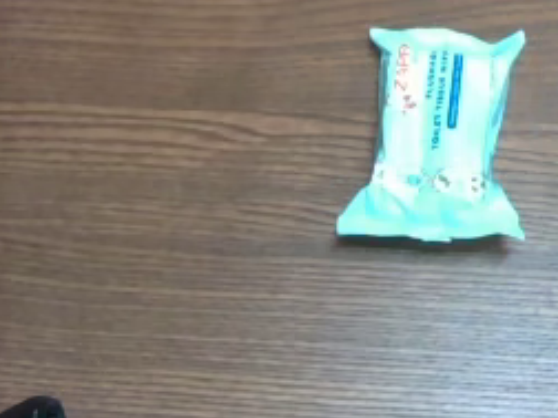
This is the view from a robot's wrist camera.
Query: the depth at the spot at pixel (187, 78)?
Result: 41.0 cm.
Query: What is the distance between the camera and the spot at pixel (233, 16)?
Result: 42.1 cm.
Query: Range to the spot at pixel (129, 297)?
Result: 36.9 cm.
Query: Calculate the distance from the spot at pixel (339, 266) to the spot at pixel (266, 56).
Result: 13.0 cm.
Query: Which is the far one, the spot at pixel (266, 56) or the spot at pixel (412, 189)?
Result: The spot at pixel (266, 56).
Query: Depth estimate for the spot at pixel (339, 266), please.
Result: 35.6 cm.
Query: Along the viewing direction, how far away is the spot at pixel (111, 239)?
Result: 38.2 cm.
